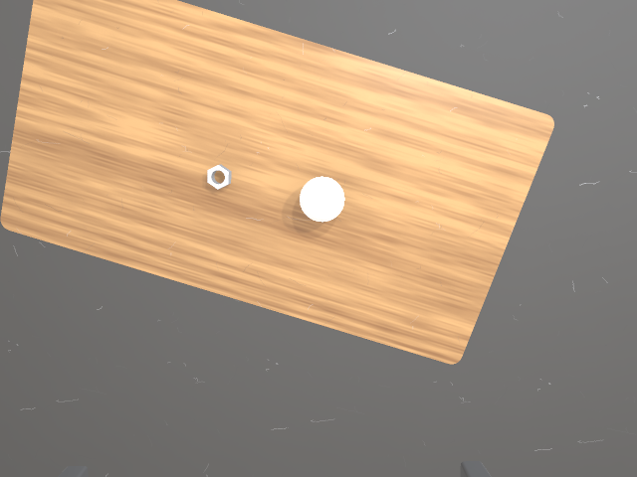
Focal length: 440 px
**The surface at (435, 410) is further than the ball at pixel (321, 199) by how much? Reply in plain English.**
7.6 centimetres.

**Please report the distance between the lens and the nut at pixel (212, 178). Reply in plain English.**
The depth is 40.5 centimetres.

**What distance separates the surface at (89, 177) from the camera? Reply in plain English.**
41.8 centimetres.

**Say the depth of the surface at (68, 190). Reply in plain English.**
The depth is 42.2 centimetres.

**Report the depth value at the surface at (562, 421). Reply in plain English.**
That's 44.3 centimetres.

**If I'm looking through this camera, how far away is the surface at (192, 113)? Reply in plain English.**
40.2 centimetres, roughly.

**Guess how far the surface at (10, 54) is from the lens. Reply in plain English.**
I'd say 40.1 centimetres.

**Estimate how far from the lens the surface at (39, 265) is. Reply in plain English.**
About 43.9 centimetres.

